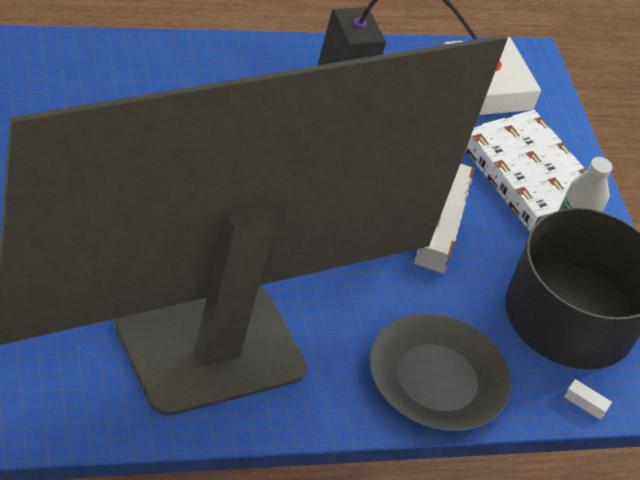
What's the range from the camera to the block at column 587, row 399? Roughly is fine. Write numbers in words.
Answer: Two hundred nine centimetres.
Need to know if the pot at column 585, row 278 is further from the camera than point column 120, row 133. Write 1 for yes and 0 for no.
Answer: 1
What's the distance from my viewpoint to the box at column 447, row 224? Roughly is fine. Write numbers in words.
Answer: Two hundred twenty-three centimetres.
